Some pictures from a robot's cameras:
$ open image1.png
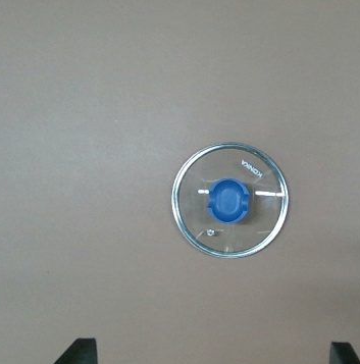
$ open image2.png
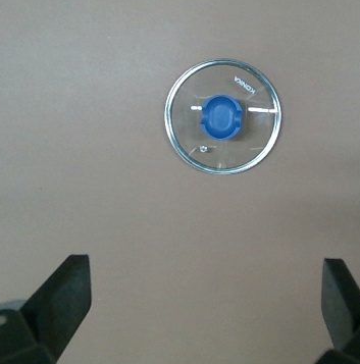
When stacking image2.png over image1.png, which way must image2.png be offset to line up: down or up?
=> down
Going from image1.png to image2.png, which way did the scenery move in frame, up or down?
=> up
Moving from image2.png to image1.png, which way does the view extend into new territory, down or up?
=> up
